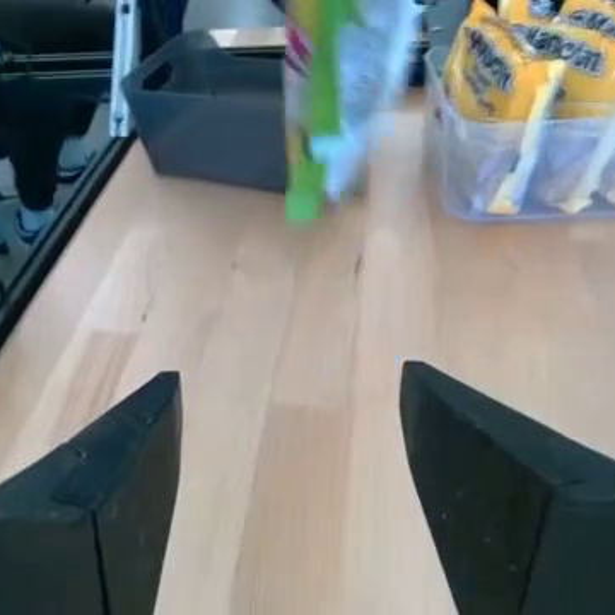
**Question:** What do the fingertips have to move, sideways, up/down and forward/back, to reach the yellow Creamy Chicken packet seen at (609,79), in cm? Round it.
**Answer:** For the jaws to reach the yellow Creamy Chicken packet seen at (609,79), they need to travel 22 centimetres right, 7 centimetres up and 27 centimetres forward.

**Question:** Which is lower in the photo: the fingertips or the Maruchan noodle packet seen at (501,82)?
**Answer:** The fingertips are lower in the photo.

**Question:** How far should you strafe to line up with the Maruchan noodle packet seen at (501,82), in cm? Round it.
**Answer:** For the fingers to line up with the Maruchan noodle packet seen at (501,82), the hand should shift 17 centimetres right.

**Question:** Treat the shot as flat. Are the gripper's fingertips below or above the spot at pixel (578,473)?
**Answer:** In the shot, the gripper's fingertips are above the spot at pixel (578,473).

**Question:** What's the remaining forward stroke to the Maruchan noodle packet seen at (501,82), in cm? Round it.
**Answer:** Ignoring sideways offset, the Maruchan noodle packet seen at (501,82) is ahead of the fingertips along the approach axis by 29 centimetres.

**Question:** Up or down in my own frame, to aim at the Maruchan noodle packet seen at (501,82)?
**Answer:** To be aimed dead at the Maruchan noodle packet seen at (501,82), I should move in my camera view up.

